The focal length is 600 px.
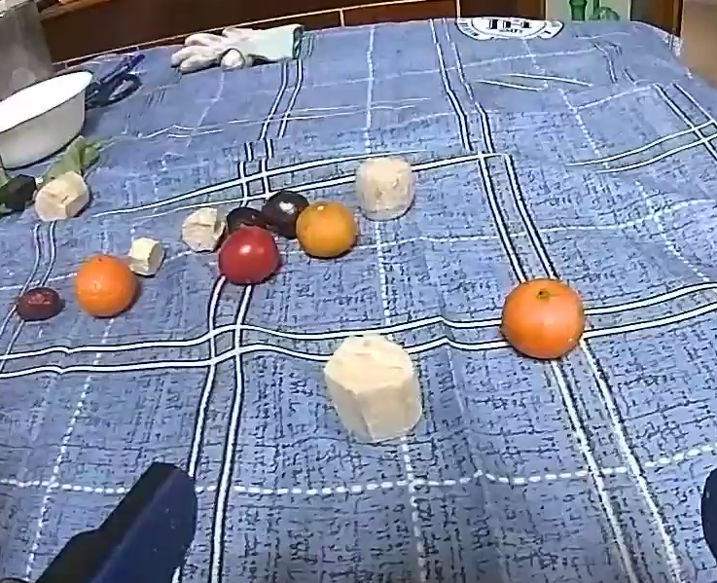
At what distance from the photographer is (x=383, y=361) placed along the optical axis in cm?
21.8

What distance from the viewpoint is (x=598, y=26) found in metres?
0.61

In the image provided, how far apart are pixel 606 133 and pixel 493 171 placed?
4.16 inches

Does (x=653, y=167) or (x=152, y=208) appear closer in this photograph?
(x=653, y=167)

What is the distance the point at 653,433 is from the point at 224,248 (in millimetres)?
224

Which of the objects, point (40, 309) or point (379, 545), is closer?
point (379, 545)

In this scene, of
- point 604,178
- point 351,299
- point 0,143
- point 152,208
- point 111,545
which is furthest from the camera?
point 0,143

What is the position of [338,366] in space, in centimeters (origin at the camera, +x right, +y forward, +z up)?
(-0.8, 21.8, -2.7)

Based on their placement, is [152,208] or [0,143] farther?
[0,143]

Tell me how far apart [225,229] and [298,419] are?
0.16 meters

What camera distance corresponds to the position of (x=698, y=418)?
0.20 meters

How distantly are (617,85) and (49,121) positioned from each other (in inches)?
20.27

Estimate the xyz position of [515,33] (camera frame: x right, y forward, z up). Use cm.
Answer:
(16.8, 61.2, 29.1)

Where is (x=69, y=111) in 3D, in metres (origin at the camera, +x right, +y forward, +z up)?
(-0.285, 0.517, 0.172)

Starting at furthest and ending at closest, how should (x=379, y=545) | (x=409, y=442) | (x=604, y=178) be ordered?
(x=604, y=178), (x=409, y=442), (x=379, y=545)

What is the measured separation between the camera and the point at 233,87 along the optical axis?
22.34 inches

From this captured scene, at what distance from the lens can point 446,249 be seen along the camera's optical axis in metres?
0.32

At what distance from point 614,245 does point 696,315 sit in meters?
0.07

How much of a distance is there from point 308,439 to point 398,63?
0.43 m

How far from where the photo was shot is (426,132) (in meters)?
0.41

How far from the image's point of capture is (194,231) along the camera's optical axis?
13.57 inches

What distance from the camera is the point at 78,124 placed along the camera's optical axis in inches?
21.43

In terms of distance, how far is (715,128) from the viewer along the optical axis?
0.34m
